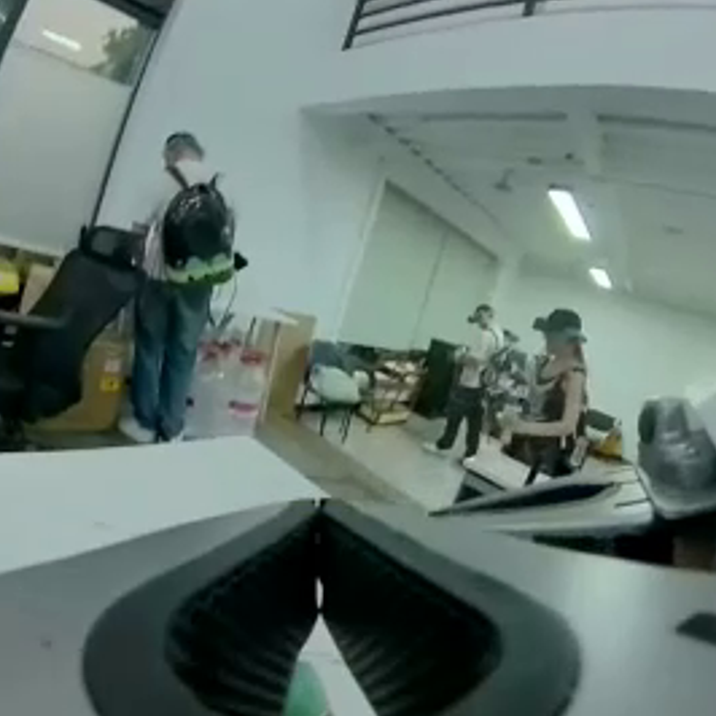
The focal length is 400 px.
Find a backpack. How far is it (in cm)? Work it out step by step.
Location: (197, 232)
Edges: (197, 184), (197, 283)
Size in the image = 283 − 184 = 99 px
Real size ≈ 44.0 cm
Distance from the camera = focal length × real size / size in the image = 400 × 44.0 / 99 = 177.8 cm
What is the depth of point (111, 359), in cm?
187.2
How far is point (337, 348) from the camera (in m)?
3.835
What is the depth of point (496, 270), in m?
5.851
